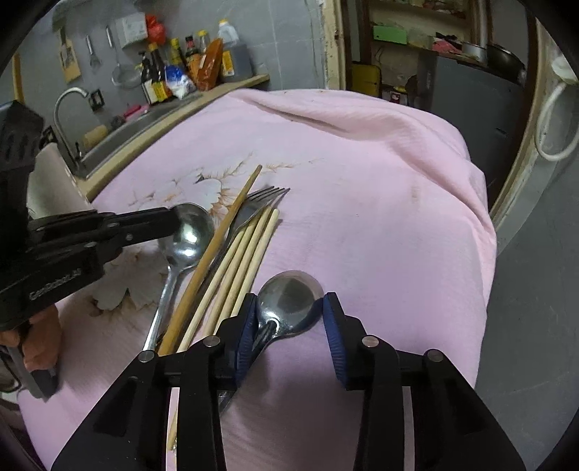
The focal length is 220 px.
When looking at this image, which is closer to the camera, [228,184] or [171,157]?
[228,184]

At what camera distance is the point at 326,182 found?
0.617 feet

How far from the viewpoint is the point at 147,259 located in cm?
15.9

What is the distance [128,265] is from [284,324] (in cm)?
14.6

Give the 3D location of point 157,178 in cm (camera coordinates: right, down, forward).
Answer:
(-16.7, -8.2, 24.3)

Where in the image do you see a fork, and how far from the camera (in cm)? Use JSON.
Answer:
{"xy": [261, 203], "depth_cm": 17.1}

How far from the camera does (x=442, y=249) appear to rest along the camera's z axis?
0.409ft

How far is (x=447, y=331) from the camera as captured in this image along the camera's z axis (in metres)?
0.092

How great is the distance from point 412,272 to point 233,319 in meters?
0.106

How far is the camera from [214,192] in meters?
0.200

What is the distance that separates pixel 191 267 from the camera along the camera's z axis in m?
0.149

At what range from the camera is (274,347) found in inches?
4.26

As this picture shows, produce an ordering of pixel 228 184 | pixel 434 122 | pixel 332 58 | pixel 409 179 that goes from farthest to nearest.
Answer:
pixel 332 58 > pixel 434 122 > pixel 228 184 > pixel 409 179

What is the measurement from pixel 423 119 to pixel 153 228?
0.331 meters

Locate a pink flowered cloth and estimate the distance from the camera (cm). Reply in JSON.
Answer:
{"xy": [362, 181], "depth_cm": 18.2}

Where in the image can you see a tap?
(56, 117)

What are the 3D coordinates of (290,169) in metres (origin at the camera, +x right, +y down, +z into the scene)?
(0.003, -0.069, 0.207)

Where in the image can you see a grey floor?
(525, 290)

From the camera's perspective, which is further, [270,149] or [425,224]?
[270,149]

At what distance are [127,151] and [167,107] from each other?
1.165 ft

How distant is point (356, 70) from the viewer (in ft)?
3.777
